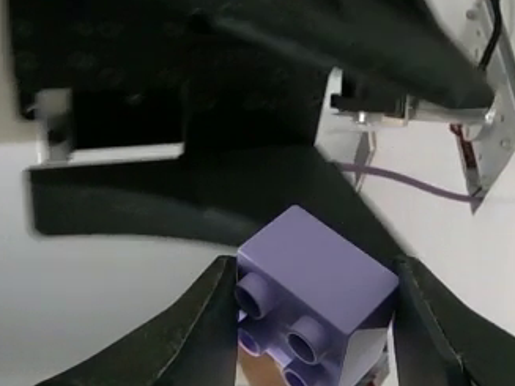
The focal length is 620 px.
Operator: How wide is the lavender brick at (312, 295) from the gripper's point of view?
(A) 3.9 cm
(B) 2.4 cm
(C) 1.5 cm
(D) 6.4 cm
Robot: (A) 3.9 cm
